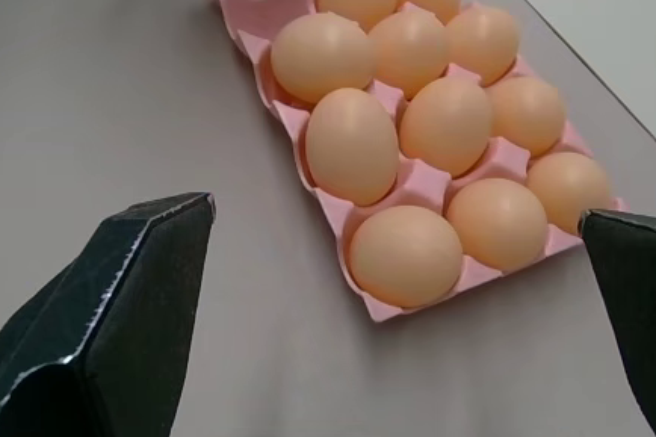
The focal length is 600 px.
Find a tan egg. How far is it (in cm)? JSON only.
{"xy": [322, 52], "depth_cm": 25.9}
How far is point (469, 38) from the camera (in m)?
0.30
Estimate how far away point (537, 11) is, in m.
0.40
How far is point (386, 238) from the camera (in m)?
0.22
